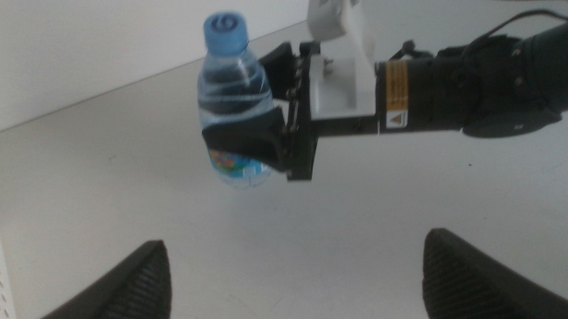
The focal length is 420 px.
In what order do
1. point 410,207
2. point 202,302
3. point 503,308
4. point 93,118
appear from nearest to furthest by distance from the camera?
point 503,308 → point 202,302 → point 410,207 → point 93,118

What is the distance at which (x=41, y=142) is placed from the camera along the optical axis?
0.541 metres

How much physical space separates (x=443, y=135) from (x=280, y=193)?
0.211 m

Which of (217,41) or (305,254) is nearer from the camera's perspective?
(217,41)

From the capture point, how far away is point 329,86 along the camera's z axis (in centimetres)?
32.0

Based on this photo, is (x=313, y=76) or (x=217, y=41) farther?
(x=313, y=76)

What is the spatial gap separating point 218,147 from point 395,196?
0.211 metres

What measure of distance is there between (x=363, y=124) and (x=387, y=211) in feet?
0.514

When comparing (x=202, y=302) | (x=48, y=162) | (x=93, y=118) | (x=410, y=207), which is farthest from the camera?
(x=93, y=118)

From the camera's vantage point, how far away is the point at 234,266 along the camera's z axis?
1.360ft

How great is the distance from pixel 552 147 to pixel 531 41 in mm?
254

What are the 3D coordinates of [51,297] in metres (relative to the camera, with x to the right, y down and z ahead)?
(-0.224, 0.133, 0.407)

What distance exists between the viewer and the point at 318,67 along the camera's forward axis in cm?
32.7

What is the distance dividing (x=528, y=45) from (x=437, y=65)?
0.059m

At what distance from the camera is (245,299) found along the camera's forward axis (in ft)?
1.288

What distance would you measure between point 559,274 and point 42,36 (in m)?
0.606

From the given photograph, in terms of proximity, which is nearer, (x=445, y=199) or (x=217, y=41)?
(x=217, y=41)

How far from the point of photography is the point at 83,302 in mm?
83

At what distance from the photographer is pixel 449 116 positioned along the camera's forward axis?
0.307 meters

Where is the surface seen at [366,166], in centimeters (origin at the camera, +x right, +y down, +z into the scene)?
(9.6, 0.8, 48.3)

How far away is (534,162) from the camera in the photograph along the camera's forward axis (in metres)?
0.469

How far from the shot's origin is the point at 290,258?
1.363 feet

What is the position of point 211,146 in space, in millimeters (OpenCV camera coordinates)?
(-61, -11, 351)
